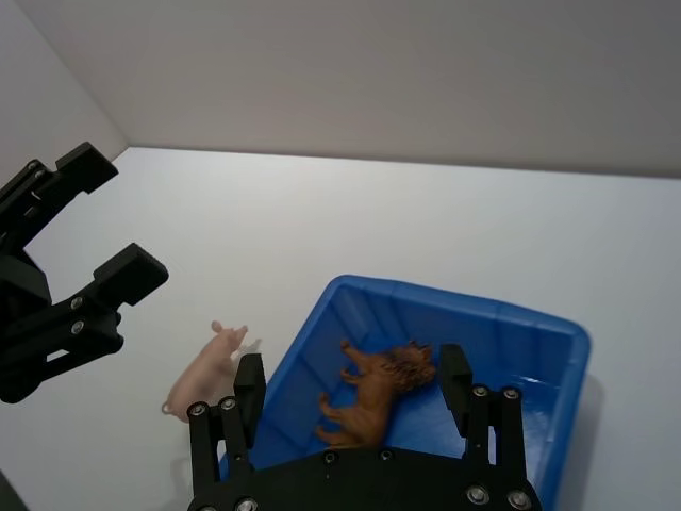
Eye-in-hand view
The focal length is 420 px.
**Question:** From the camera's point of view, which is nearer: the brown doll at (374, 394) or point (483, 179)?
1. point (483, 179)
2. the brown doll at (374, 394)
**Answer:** 2

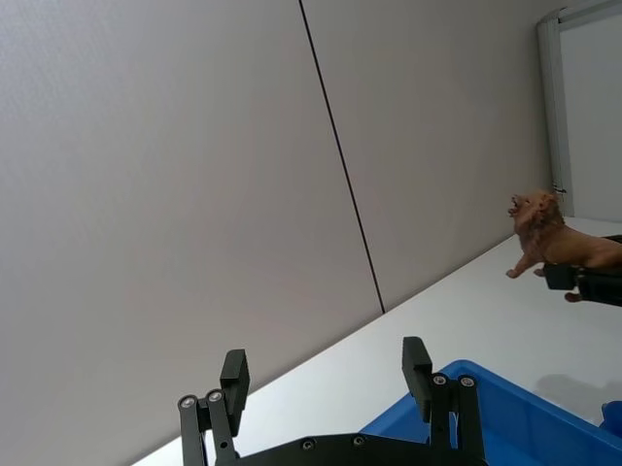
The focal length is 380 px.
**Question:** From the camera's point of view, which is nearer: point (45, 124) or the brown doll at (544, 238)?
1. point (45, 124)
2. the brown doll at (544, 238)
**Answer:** 2

